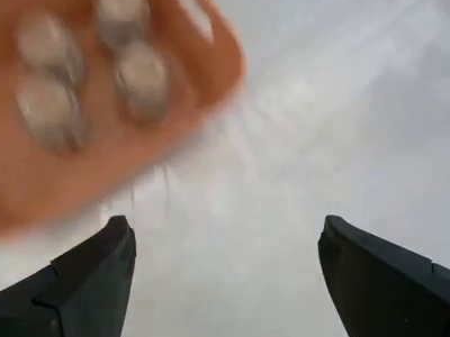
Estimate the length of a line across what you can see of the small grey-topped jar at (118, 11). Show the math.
Physical size ≈ 3.7 cm
Edges: (96, 15), (148, 6)
Size in pixels = √((148 − 96)² + (15 − 6)²) = 53 px
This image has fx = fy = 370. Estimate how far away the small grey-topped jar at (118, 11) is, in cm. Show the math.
Distance from the camera = focal length × physical size / size in pixels = 370 × 3.7 / 53 = 25.8 cm
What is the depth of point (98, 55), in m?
0.302
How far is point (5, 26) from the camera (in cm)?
25.4
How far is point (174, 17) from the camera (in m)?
0.281
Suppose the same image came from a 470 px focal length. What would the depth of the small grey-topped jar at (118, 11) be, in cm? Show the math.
Distance from the camera = focal length × physical size / size in pixels = 470 × 3.7 / 53 = 32.8 cm
